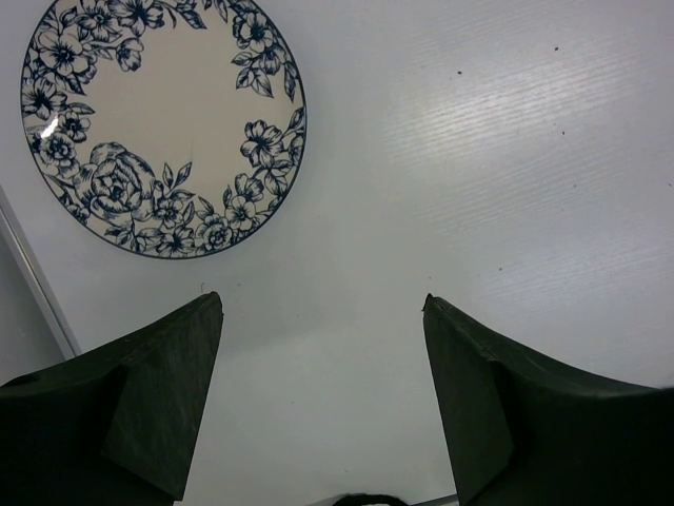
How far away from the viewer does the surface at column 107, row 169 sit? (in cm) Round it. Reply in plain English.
The camera is 33 cm from the surface at column 107, row 169.

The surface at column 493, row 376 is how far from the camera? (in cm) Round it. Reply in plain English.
8 cm from the camera.

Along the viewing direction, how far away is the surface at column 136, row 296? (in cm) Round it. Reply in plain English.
Its depth is about 37 cm.

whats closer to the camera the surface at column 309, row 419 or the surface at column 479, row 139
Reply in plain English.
The surface at column 479, row 139 is nearer.

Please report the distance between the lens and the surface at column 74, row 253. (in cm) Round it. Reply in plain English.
36 cm or so.

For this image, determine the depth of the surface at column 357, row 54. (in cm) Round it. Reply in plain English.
I'd say 32 cm.

